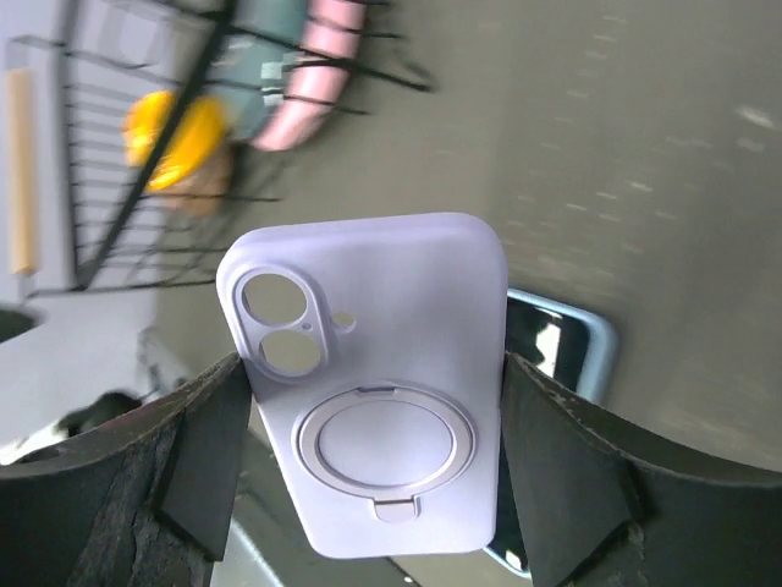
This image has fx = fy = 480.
**Question:** Is the lilac case's width under 40 millimetres?
**Answer:** no

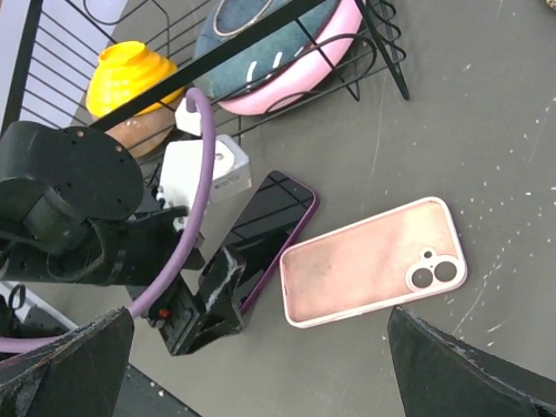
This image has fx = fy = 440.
**Question:** Is the phone case's width under 100 millimetres?
**Answer:** yes

